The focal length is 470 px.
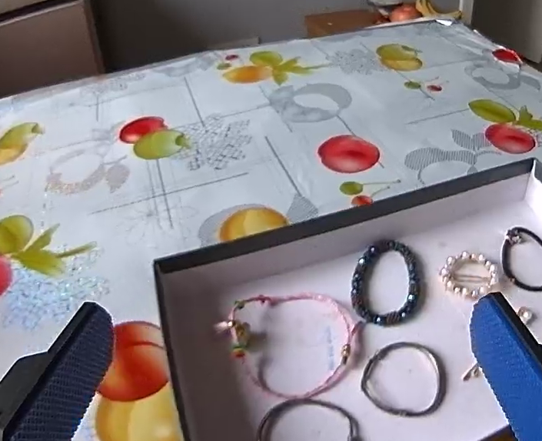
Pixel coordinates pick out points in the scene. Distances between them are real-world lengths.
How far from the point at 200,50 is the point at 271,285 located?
4.206ft

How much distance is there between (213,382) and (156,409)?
0.037 m

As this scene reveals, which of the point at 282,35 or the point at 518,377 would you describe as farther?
the point at 282,35

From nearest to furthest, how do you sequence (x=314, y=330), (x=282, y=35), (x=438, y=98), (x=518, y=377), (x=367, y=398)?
(x=518, y=377), (x=367, y=398), (x=314, y=330), (x=438, y=98), (x=282, y=35)

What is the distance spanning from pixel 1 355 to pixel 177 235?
163mm

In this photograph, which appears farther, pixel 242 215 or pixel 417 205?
pixel 242 215

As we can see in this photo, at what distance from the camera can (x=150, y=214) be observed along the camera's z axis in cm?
38.2

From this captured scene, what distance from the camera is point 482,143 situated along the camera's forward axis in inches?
16.44

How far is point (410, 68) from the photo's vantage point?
0.546m

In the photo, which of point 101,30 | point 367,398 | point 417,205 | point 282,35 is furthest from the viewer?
point 282,35

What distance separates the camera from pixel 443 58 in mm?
569

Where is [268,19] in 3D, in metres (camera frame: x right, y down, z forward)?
(-0.012, -0.644, 1.430)

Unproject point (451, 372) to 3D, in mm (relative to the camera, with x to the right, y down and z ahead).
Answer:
(103, 90, 251)

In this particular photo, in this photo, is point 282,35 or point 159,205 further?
point 282,35

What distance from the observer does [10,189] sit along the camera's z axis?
422 mm

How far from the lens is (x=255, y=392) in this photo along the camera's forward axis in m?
0.255

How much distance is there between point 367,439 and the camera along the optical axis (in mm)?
228

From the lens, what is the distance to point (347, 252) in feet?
1.064

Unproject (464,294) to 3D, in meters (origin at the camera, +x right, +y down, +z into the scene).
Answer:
(0.125, 0.050, 0.287)

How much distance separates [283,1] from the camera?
140.2 centimetres

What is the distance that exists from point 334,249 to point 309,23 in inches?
51.06

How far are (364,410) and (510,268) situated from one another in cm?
14.8

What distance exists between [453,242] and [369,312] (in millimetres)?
93
